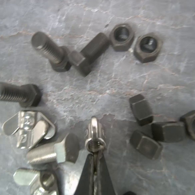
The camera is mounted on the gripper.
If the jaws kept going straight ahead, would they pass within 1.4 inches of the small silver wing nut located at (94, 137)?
yes

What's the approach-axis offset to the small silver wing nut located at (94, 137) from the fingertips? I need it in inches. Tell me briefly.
Roughly 0.2 inches ahead of the tips.

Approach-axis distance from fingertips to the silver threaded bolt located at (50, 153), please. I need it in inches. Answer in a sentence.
The silver threaded bolt located at (50, 153) is 0.3 inches ahead.

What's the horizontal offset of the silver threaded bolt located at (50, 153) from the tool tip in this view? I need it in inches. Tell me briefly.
Something like 1.5 inches left.

